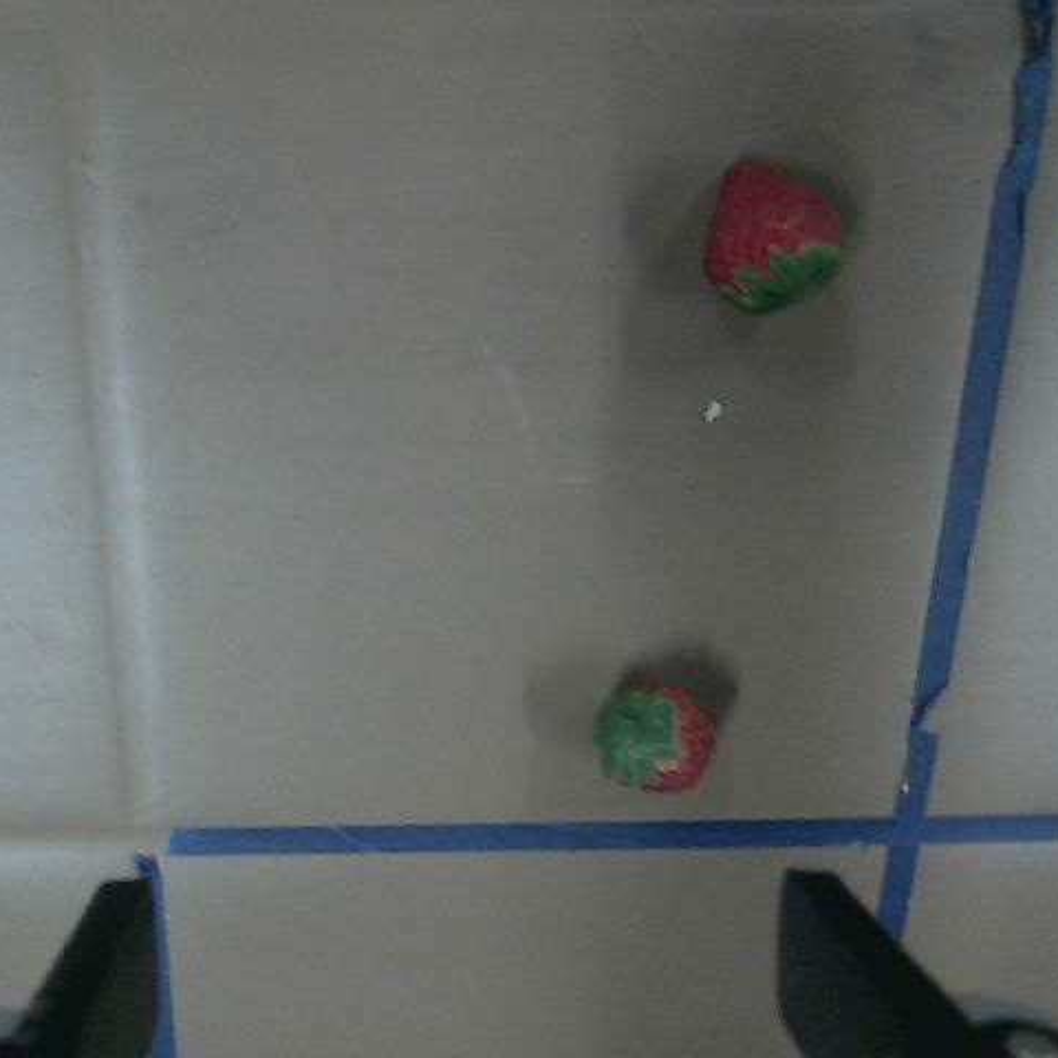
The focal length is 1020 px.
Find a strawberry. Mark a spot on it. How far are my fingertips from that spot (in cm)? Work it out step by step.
Where the fingertips would meet: at (462, 900), depth ≈ 16.0 cm
Strawberry: at (774, 236), depth ≈ 23.7 cm
Ahead = object depth - fingertip depth = 23.7 - 16.0 = 7.7 cm
Right of the fingertips ≈ 7.8 cm
Down from the fingertips ≈ -12.6 cm
Straight-line distance = √(ahead² + right² + down²) = √(7.7² + 7.8² + (-12.6)²) = 16.7 cm
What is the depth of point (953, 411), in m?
0.280
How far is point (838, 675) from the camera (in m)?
0.305
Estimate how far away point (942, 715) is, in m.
0.309
